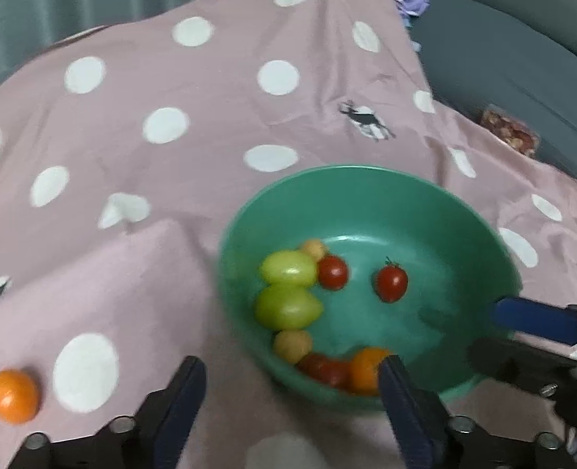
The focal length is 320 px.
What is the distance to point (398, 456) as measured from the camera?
0.157m

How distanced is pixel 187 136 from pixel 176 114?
2.14 inches

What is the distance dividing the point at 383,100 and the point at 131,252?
482 millimetres

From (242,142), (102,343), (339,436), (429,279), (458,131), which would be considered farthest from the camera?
(458,131)

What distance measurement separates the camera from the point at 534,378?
8.5 centimetres

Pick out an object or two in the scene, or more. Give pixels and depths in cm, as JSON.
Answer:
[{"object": "round green plastic bowl", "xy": [402, 180], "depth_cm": 26.8}, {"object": "pink spotted cloth", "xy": [192, 91], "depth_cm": 48.0}]

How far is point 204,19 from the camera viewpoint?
48.2 cm

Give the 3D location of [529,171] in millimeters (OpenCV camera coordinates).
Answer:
(448, -135, 477)

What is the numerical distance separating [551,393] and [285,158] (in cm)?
39.1

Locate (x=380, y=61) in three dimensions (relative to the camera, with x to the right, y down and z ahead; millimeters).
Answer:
(168, -331, 528)

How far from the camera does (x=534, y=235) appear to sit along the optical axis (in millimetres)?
362

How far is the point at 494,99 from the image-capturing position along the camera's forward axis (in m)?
0.515

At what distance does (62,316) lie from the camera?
0.235 meters

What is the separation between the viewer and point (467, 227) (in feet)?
0.780

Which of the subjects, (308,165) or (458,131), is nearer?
(308,165)

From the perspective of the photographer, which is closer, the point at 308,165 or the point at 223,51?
the point at 308,165

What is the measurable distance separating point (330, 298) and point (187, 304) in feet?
0.385

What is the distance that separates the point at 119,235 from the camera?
275 millimetres
